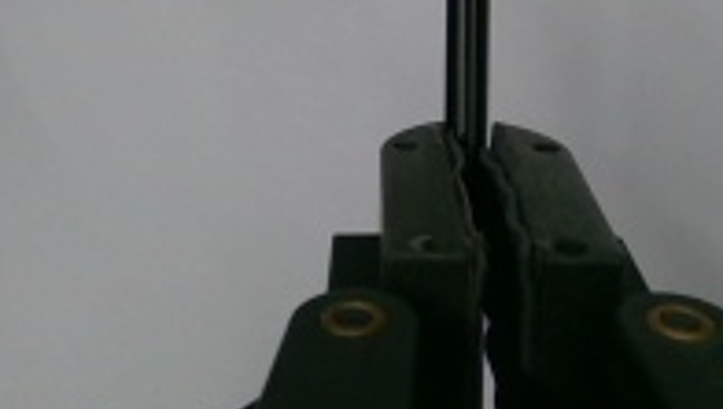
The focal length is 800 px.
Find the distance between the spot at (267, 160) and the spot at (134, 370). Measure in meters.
0.056 metres.

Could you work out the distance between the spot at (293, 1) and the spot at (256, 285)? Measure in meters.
0.071 metres.

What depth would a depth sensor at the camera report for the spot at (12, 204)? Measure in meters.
0.200 metres.

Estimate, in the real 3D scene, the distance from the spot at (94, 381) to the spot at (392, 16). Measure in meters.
0.109 metres.

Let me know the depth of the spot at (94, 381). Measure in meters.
0.186 metres.

